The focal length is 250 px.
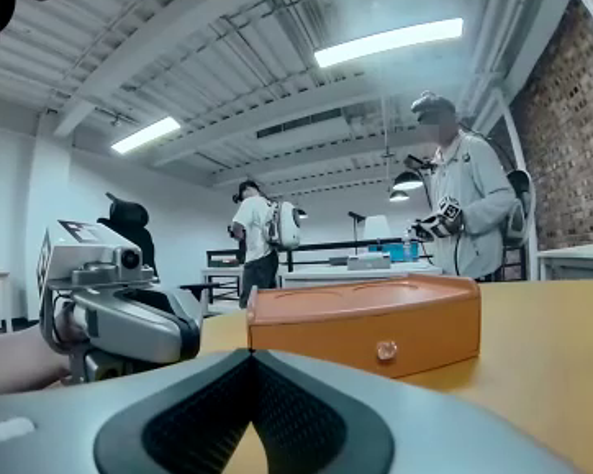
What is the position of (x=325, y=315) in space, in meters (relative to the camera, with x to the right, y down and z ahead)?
(0.027, 0.070, 0.218)

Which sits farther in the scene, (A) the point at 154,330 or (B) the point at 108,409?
(A) the point at 154,330

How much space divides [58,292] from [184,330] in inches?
4.35

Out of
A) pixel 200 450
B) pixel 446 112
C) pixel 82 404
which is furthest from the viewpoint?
pixel 446 112

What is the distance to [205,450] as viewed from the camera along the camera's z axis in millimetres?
71

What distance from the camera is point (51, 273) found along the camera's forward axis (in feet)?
0.43

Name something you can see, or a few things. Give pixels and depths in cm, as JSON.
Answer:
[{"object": "box", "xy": [366, 319], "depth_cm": 22.1}]

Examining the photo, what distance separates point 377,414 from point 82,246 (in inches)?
8.53

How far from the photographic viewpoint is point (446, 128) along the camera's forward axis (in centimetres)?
96.2

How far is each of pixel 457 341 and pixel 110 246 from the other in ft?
1.16

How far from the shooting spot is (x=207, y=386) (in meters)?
0.07

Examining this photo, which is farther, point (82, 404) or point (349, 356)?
point (349, 356)

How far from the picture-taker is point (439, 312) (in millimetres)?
229

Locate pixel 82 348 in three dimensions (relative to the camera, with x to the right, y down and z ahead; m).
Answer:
(-0.156, 0.086, 0.134)

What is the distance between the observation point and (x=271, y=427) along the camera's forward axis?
92 mm

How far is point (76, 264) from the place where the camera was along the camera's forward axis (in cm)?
14.8

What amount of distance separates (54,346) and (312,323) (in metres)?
0.22

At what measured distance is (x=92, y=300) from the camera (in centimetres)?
12.5
